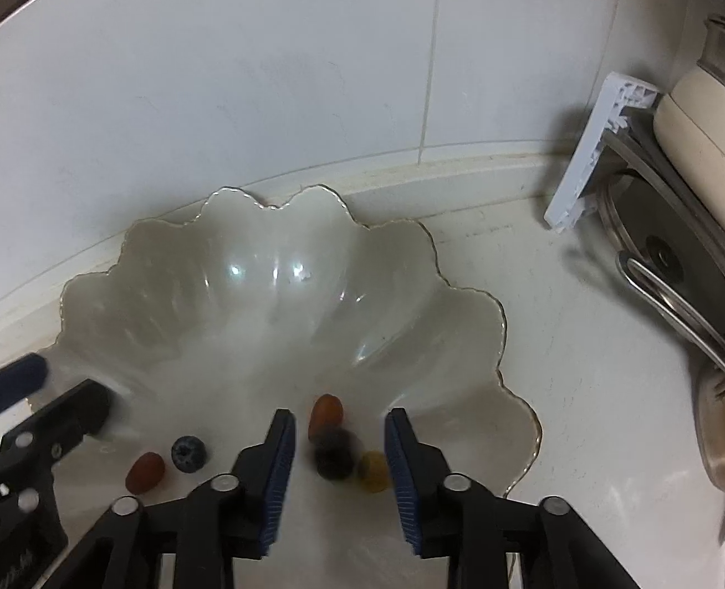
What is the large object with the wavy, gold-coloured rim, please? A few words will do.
A white scalloped bowl
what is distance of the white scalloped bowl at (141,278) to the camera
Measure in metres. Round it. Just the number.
0.19
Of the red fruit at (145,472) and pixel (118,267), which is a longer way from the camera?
pixel (118,267)
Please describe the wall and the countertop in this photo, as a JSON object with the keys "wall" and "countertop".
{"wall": "white tiles", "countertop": "white"}
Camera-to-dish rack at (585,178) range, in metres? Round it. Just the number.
0.22
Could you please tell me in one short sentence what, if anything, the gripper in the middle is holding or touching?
The gripper doesn't appear to be holding anything, as its jaws are open.
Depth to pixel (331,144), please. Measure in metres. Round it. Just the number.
0.22
